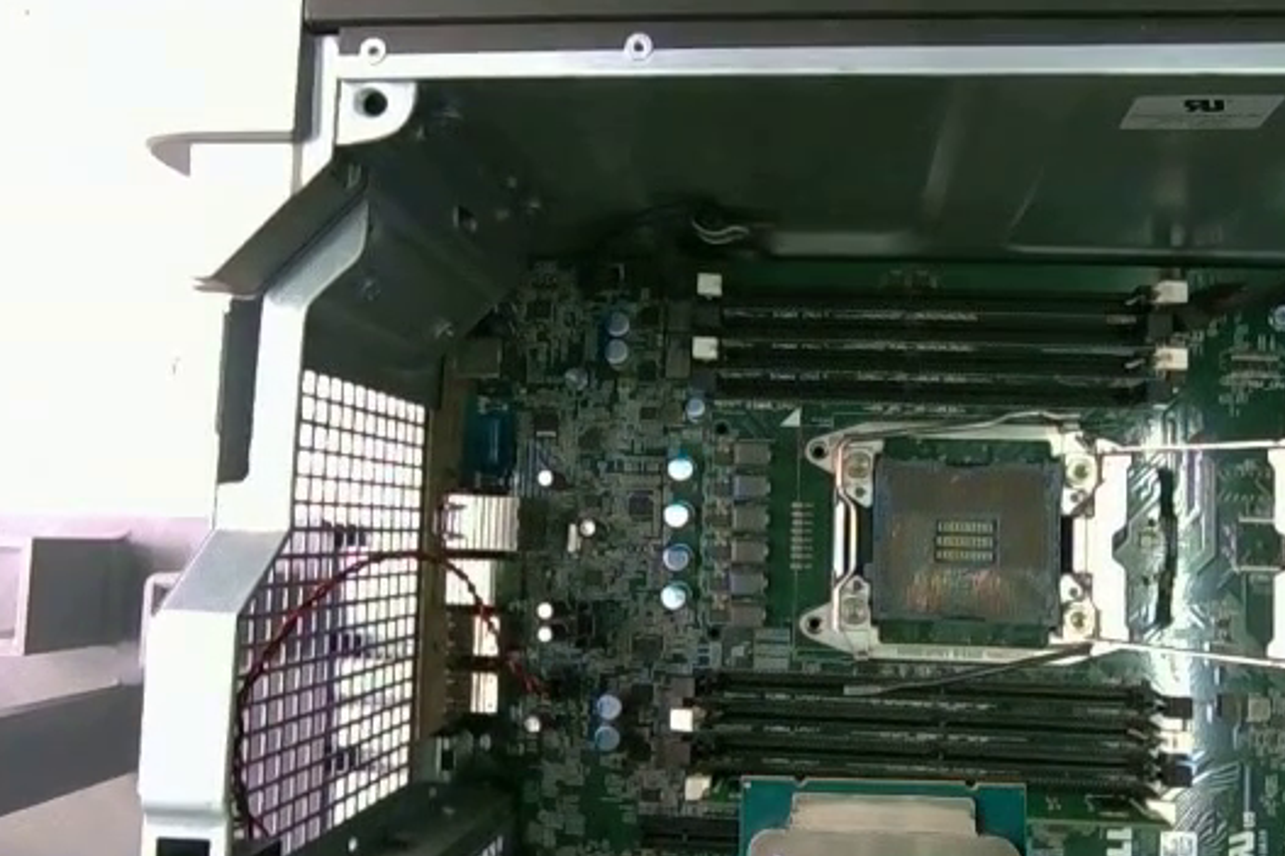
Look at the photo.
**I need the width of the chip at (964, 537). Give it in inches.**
2.3 in.

